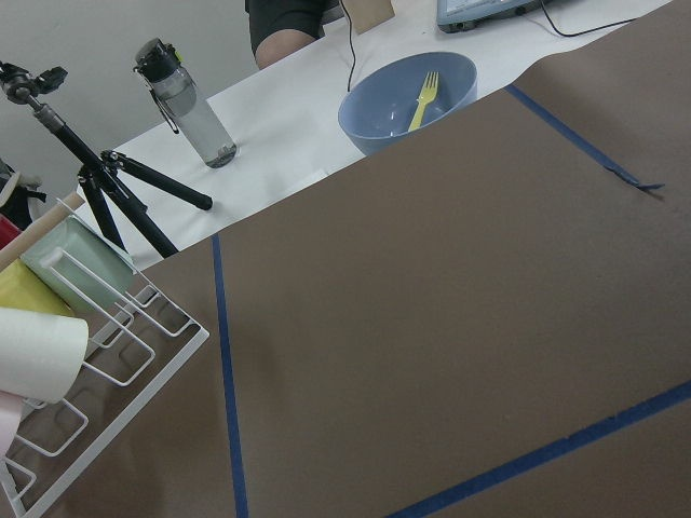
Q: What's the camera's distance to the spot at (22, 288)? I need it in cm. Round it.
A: 42
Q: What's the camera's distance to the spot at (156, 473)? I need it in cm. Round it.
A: 43
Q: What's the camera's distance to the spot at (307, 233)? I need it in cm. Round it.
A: 56
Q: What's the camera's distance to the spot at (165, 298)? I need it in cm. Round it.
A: 57
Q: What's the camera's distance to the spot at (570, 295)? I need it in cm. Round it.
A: 39
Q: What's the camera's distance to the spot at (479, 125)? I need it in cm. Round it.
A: 56
